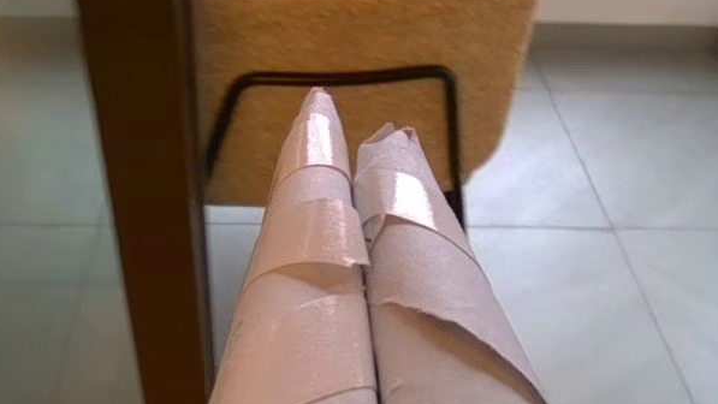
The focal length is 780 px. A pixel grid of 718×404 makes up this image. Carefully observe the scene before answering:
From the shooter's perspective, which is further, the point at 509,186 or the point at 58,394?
the point at 509,186

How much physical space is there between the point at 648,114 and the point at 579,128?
21.1cm

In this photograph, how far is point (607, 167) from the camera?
1958mm

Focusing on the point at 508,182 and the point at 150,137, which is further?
the point at 508,182

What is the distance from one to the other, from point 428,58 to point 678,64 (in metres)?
1.492

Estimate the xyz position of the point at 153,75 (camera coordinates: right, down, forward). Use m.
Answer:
(-0.171, -0.105, 0.642)

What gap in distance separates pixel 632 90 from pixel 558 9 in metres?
0.324

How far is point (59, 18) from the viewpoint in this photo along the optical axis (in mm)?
614

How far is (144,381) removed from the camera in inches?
35.85

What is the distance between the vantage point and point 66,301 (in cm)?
83.4

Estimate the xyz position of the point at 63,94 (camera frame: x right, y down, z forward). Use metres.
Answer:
(-0.256, -0.093, 0.657)

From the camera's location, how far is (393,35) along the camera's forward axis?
1024 millimetres

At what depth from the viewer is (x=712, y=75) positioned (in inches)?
89.59

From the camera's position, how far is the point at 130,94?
0.651m

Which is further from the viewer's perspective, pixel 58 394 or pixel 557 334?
pixel 557 334

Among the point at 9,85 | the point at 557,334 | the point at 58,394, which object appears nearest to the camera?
the point at 9,85

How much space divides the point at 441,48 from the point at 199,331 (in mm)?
498

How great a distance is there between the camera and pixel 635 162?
198.1 centimetres

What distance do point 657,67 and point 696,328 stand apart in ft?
3.084

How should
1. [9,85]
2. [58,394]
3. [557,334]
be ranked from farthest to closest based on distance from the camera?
[557,334], [58,394], [9,85]

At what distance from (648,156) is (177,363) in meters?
1.475

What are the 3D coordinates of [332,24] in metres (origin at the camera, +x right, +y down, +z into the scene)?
(-0.033, -0.223, 0.993)

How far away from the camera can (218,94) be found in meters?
1.046
